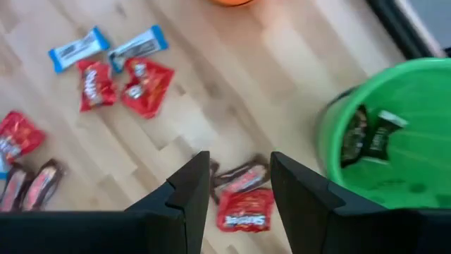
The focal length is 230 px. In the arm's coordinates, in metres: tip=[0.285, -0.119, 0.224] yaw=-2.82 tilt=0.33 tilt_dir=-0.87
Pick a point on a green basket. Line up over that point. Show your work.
Green basket: pixel (407, 183)
Going straight down, the gripper lands at: (251, 130)
Error right in the picture ≈ 0.187 m
Error up in the picture ≈ -0.058 m
Picture right, in the arm's axes = (cos(yaw), sin(yaw)) = (cos(-2.82), sin(-2.82)) = (-0.949, -0.316)
Picture up, in the arm's axes = (-sin(yaw), cos(yaw)) = (0.316, -0.949)
Move = error right × picture right + error up × picture up = 0.187 × (-0.949, -0.316) + (-0.058) × (0.316, -0.949) = (-0.196, -0.004) m
Goal = tip + move = (0.285, -0.119) + (-0.196, -0.004) = (0.089, -0.123) m
Distance to move = √((-0.196)² + (-0.004)²) = 0.196 m
Lined up to begin with (within 0.02 m)? 0.196 ≥ 0.02, so no
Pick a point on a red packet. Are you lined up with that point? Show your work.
Red packet: pixel (97, 85)
Going straight down, the gripper lands at: (251, 130)
Error right in the picture ≈ -0.221 m
Error up in the picture ≈ 0.065 m
Picture right, in the arm's axes = (cos(yaw), sin(yaw)) = (cos(-2.82), sin(-2.82)) = (-0.949, -0.316)
Picture up, in the arm's axes = (-sin(yaw), cos(yaw)) = (0.316, -0.949)
Move = error right × picture right + error up × picture up = -0.221 × (-0.949, -0.316) + 0.065 × (0.316, -0.949) = (0.230, 0.008) m
Goal = tip + move = (0.285, -0.119) + (0.230, 0.008) = (0.515, -0.111) m
Distance to move = √(0.230² + 0.008²) = 0.230 m
Lined up (within 0.02 m)? 0.230 ≥ 0.02, so no
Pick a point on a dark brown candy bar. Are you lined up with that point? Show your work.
Dark brown candy bar: pixel (44, 184)
Going straight down, the gripper lands at: (251, 130)
Error right in the picture ≈ -0.314 m
Error up in the picture ≈ -0.085 m
Picture right, in the arm's axes = (cos(yaw), sin(yaw)) = (cos(-2.82), sin(-2.82)) = (-0.949, -0.316)
Picture up, in the arm's axes = (-sin(yaw), cos(yaw)) = (0.316, -0.949)
Move = error right × picture right + error up × picture up = -0.314 × (-0.949, -0.316) + (-0.085) × (0.316, -0.949) = (0.271, 0.180) m
Goal = tip + move = (0.285, -0.119) + (0.271, 0.180) = (0.556, 0.061) m
Distance to move = √(0.271² + 0.180²) = 0.325 m
Lined up (within 0.02 m)? 0.325 ≥ 0.02, so no
